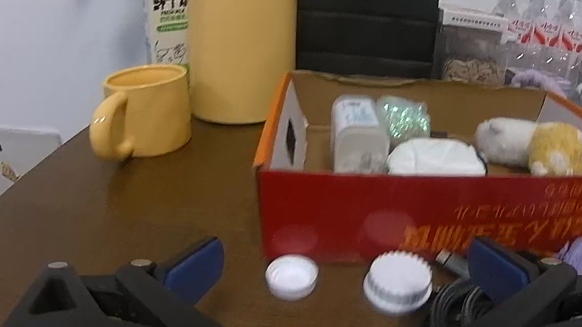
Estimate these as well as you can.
Operator: From the camera's view, which side of the white bottle cap at 398,280 should I push, left or right, to slide it away from the yellow mug?
Robot: Left.
Operator: In a smallest-to-largest lineup, would putting the yellow mug before the white bottle cap at 398,280 be a mistake?
Robot: Yes.
Operator: To push the yellow mug closer to the white bottle cap at 398,280, which way in the camera image should the gripper shove it, left or right?
Robot: Right.
Operator: Does the yellow mug need a smaller clear spot on the shelf than the white bottle cap at 398,280 before the robot sets it down?
Robot: No.
